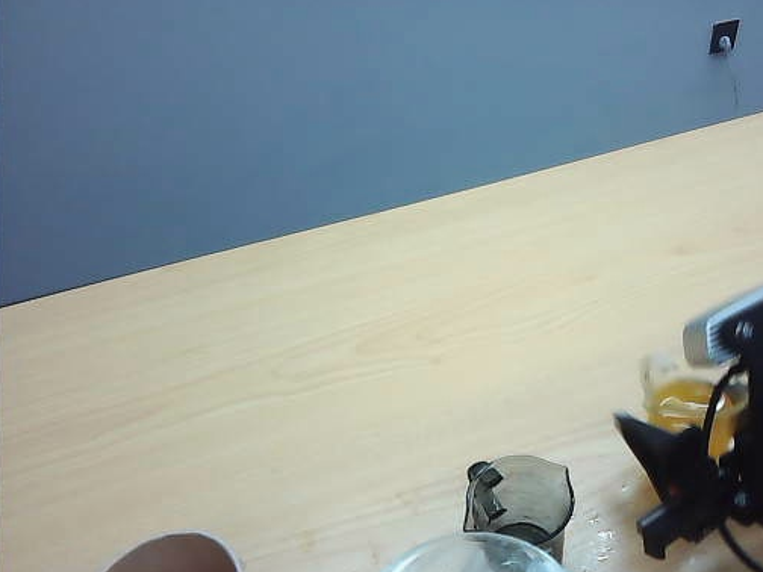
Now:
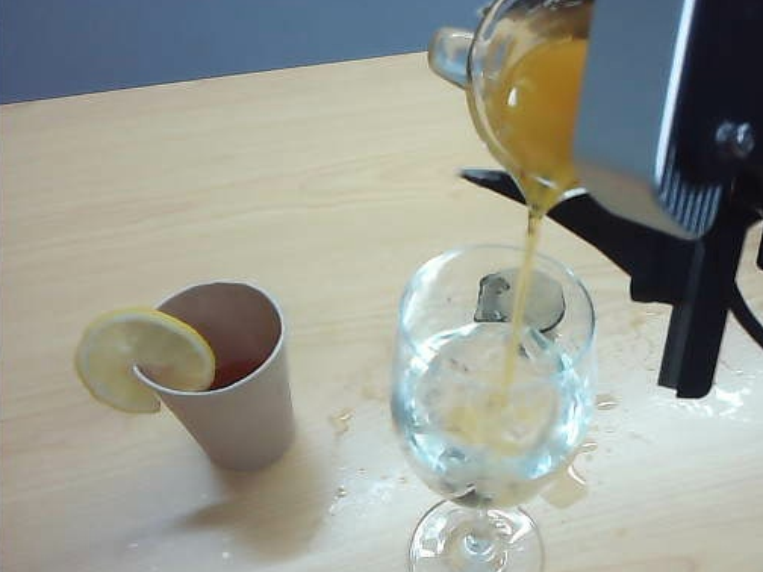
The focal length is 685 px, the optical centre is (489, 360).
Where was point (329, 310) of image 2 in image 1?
[306, 517]
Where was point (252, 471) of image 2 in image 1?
out of view
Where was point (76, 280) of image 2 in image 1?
[30, 515]
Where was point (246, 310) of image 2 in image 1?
[201, 561]
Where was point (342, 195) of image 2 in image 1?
[316, 377]
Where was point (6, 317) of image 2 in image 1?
out of view
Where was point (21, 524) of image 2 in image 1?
out of view
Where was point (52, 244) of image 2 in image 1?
[5, 474]
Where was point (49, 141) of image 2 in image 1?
[6, 354]
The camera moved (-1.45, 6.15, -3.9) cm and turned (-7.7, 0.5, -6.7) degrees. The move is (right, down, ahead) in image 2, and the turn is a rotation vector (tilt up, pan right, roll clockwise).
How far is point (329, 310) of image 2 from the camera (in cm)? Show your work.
In image 1: (306, 517)
Lens distortion: small
Without the rotation = (306, 517) rotated by (7.7, -0.5, 6.7) degrees = (292, 401)
Disparity in y = 401 − 310 = 91 px
Pixels from centre = 401 − 360 = 41 px
Depth = (focal length × move down − pixels from centre × move ahead) / disparity = (685 × 6.15 − 41 × (-3.9)) / 91 = (4212.75 − (-159.9)) / 91 = 4372.65 / 91 = 48.1 cm
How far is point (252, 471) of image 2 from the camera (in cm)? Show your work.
In image 1: out of view, so can't triangulate
Depth by eye ≈ 40.4 cm
